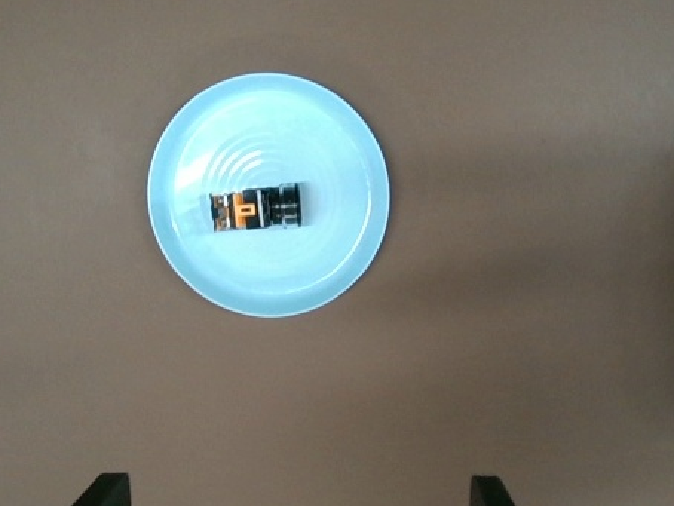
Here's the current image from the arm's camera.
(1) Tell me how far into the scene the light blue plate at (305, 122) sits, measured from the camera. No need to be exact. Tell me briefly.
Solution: Estimated at 448 mm.
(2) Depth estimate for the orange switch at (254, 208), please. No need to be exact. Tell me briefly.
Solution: Close to 428 mm.
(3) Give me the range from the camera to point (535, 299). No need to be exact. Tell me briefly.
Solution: Roughly 481 mm from the viewpoint.
